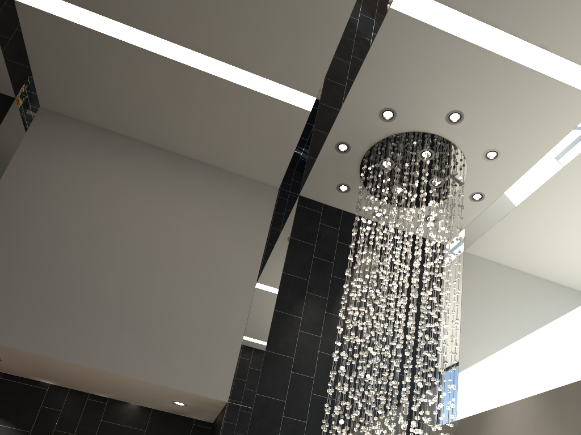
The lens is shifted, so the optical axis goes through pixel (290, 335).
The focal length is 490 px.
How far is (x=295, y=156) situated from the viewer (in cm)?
623

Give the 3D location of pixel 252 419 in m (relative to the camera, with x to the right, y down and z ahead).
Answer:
(-0.43, 0.97, 5.58)

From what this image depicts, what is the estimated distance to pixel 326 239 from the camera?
22.1 feet

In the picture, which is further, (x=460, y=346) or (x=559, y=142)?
(x=460, y=346)

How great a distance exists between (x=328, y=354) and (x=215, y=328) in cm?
145

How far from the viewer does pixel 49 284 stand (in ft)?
18.0

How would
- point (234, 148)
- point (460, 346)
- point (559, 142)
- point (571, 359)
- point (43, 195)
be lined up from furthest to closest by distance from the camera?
1. point (571, 359)
2. point (460, 346)
3. point (234, 148)
4. point (43, 195)
5. point (559, 142)

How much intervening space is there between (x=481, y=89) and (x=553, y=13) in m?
0.86

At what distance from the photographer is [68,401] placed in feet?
20.7

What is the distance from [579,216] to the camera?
6.30m

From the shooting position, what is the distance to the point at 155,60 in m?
5.31

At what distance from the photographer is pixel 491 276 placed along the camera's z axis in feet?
24.1

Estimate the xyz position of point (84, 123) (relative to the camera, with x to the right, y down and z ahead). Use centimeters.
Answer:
(-266, -274, 633)

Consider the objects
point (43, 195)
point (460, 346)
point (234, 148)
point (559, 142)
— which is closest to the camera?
point (559, 142)

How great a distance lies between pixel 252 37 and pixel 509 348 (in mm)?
5157

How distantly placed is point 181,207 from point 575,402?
496 cm

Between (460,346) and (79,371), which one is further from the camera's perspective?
(460,346)

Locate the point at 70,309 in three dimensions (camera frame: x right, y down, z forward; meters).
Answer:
(-2.45, -0.28, 5.45)

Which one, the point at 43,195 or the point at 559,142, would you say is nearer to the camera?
the point at 559,142

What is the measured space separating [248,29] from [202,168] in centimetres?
209

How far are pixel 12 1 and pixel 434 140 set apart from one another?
15.4 feet

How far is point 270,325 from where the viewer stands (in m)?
6.06

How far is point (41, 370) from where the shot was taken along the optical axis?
19.0 ft
